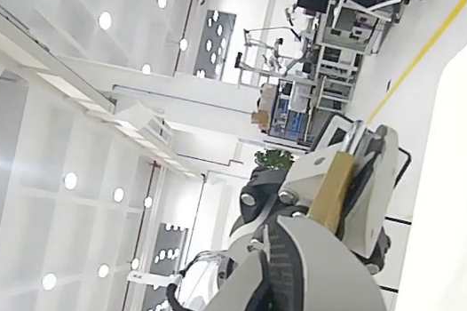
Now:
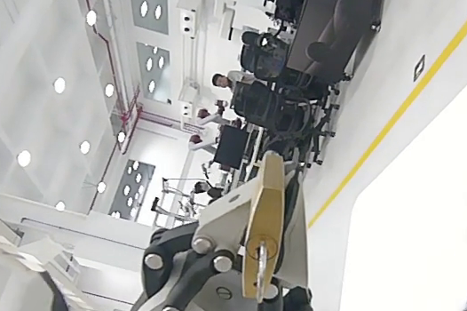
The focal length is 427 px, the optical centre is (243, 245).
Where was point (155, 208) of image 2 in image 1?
[239, 64]
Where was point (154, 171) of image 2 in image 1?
[235, 22]
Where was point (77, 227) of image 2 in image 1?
[165, 90]
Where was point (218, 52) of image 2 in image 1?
out of view
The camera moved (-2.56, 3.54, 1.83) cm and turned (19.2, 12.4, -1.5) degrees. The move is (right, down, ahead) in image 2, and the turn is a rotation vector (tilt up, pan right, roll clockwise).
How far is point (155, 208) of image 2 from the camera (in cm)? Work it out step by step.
In image 1: (239, 64)
Lens distortion: small
Corrected for the turn = (239, 64) rotated by (-19.2, -12.4, 1.5) degrees = (151, 214)
Disparity in y = 214 − 208 = 6 px, too small to triangulate
Estimated depth ≈ 644.8 cm
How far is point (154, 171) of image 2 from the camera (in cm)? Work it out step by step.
In image 1: (235, 22)
Lens distortion: small
Corrected for the turn = (235, 22) rotated by (-19.2, -12.4, 1.5) degrees = (149, 178)
Disparity in y = 178 − 171 = 7 px, too small to triangulate
Estimated depth ≈ 655.9 cm
